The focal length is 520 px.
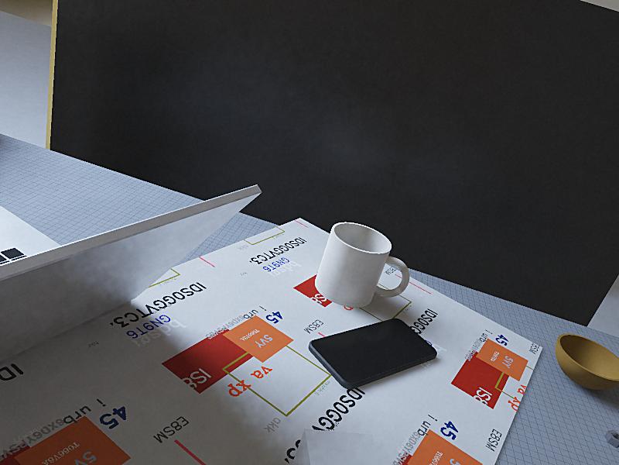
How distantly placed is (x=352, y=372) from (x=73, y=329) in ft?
0.92

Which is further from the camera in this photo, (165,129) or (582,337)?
(165,129)

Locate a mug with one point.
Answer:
(357,267)

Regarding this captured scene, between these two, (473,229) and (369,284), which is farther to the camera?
(473,229)

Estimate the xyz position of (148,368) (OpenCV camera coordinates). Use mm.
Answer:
(-150, 127, 487)

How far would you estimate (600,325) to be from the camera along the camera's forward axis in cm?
249.1

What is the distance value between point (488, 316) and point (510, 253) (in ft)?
0.95

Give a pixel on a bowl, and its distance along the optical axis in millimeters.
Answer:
[589, 359], 696 millimeters

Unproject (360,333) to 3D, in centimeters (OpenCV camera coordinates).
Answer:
(6.0, 11.9, 61.4)

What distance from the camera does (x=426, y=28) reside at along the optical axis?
878 mm

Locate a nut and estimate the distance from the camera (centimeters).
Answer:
(612, 438), 56.9 centimeters

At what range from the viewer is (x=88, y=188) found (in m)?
0.78

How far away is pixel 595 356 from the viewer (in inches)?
27.31

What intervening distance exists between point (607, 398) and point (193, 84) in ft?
2.74

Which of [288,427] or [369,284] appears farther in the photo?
[369,284]

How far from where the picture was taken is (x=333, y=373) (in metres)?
0.54

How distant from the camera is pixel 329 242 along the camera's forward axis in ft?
2.20

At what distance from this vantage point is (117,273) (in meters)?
0.40

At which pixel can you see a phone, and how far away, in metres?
[371, 352], 0.588 metres

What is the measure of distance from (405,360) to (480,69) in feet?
1.79

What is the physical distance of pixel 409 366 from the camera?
1.935ft
